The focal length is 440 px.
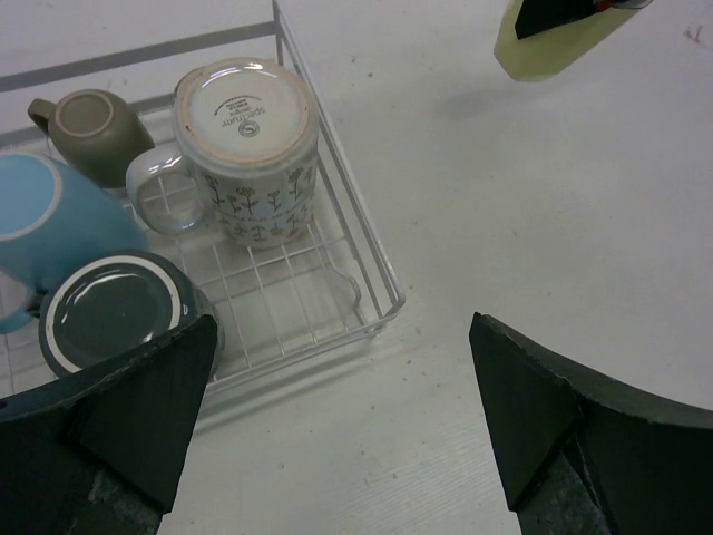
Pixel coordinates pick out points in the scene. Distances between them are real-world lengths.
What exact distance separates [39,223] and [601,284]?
45.7cm

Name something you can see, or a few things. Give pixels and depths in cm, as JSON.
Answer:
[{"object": "dark green cup", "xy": [111, 312], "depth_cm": 24.1}, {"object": "grey-brown cup", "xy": [95, 128], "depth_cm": 31.0}, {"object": "light blue cup", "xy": [45, 223], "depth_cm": 23.7}, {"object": "white cup", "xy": [245, 123], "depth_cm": 25.5}]

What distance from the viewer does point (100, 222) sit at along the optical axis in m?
0.274

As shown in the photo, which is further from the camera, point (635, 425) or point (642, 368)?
point (642, 368)

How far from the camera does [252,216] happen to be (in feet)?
0.968

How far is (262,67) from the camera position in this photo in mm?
268

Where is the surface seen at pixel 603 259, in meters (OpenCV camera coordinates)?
(0.243, -0.012, 0.437)

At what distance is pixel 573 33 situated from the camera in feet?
1.100

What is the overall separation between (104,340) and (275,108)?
16.5 centimetres

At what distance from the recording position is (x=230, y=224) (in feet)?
1.023

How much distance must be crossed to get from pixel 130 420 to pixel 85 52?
48.9 centimetres

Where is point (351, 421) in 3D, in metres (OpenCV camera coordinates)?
(-0.010, 0.125, 0.360)

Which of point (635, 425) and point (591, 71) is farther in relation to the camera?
point (591, 71)

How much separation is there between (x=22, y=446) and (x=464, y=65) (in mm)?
530

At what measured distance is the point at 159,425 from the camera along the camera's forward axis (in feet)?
0.387

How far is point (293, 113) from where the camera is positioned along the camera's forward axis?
0.262 meters

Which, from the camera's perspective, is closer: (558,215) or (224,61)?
(224,61)

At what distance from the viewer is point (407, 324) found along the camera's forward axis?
392 millimetres
